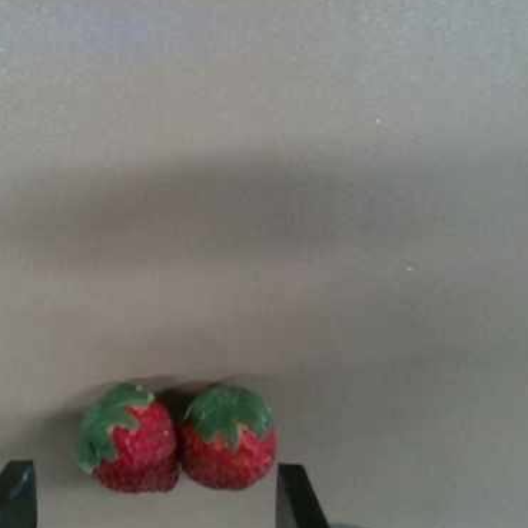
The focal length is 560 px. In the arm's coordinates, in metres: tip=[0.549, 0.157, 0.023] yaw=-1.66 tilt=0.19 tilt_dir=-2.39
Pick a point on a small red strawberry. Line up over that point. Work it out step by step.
Small red strawberry: at (226, 435)
Spot straight below the gripper: (159, 481)
Error right in the picture: about 0.020 m
Error up in the picture: about 0.014 m
Picture right, in the arm's axes = (cos(yaw), sin(yaw)) = (cos(-1.66), sin(-1.66)) = (-0.089, -0.996)
Picture up, in the arm's axes = (-sin(yaw), cos(yaw)) = (0.996, -0.089)
Move = error right * picture right + error up * picture up = 0.020 * (-0.089, -0.996) + 0.014 * (0.996, -0.089) = (0.012, -0.021) m
New position = tip + move = (0.549, 0.157) + (0.012, -0.021) = (0.561, 0.136) m
Distance to move = sqrt(0.012^2 + (-0.021)^2) = 0.024 m
Lined up before the move (within 0.02 m)? 0.024 >= 0.02, so no
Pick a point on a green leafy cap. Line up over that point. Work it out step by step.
Green leafy cap: at (226, 407)
Spot straight below the gripper: (159, 481)
Error right in the picture: about 0.021 m
Error up in the picture: about 0.020 m
Picture right, in the arm's axes = (cos(yaw), sin(yaw)) = (cos(-1.66), sin(-1.66)) = (-0.089, -0.996)
Picture up, in the arm's axes = (-sin(yaw), cos(yaw)) = (0.996, -0.089)
Move = error right * picture right + error up * picture up = 0.021 * (-0.089, -0.996) + 0.020 * (0.996, -0.089) = (0.018, -0.023) m
New position = tip + move = (0.549, 0.157) + (0.018, -0.023) = (0.567, 0.134) m
Distance to move = sqrt(0.018^2 + (-0.023)^2) = 0.029 m
Lined up before the move (within 0.02 m)? 0.029 >= 0.02, so no
